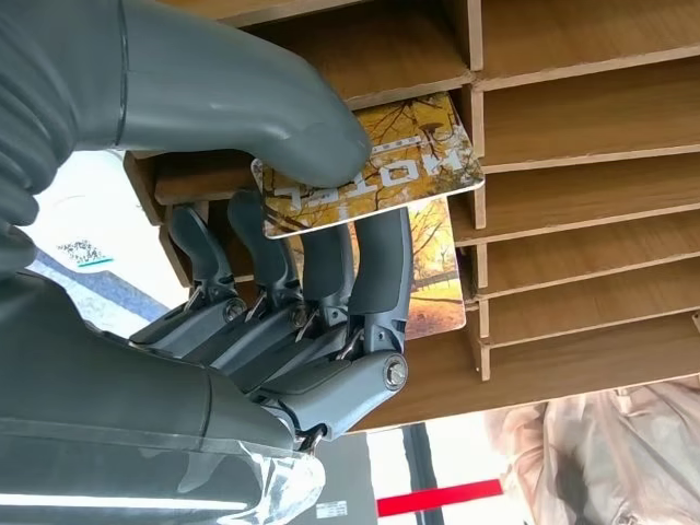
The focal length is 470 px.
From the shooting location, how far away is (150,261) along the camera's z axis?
0.280 metres

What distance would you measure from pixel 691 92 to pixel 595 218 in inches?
1.93

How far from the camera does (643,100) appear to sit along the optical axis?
150 millimetres

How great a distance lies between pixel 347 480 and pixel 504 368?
887 mm

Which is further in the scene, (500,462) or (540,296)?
(500,462)

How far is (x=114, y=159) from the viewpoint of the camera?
210mm

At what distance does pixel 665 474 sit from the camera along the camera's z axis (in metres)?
0.624

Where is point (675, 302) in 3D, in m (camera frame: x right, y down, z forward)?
(0.132, 0.016, 0.188)

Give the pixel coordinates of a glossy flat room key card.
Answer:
(374,174)

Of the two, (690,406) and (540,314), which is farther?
(690,406)

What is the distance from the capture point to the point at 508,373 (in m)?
0.218

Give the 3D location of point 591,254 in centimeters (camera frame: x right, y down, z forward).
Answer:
(9.0, -0.3, 17.5)

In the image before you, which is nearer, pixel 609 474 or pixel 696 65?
pixel 696 65

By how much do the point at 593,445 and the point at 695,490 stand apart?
5.11 inches

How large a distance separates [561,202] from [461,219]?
0.115ft

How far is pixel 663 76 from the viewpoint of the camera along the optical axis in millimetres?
153

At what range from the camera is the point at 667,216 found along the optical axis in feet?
0.575

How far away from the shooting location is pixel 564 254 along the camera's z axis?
17.7cm
